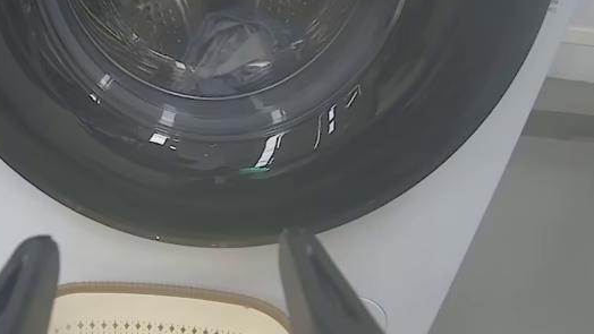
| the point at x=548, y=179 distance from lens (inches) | 49 |
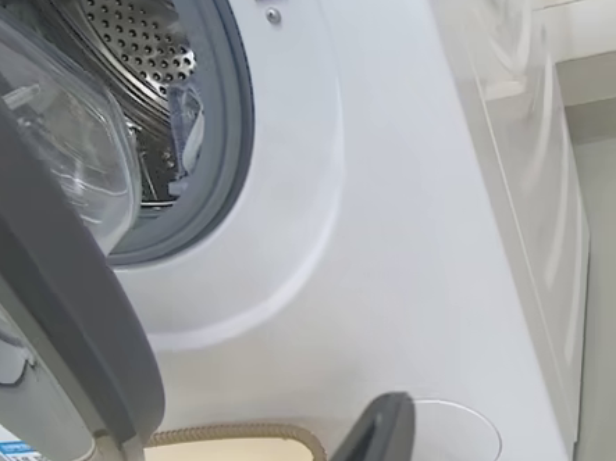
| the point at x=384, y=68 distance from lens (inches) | 16 |
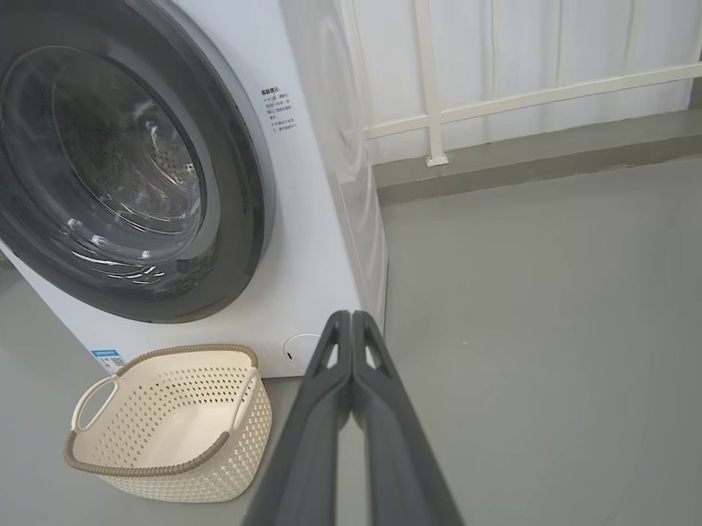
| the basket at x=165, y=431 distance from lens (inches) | 25 |
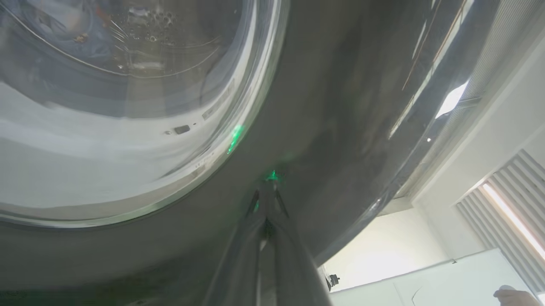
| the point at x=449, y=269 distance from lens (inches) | 49 |
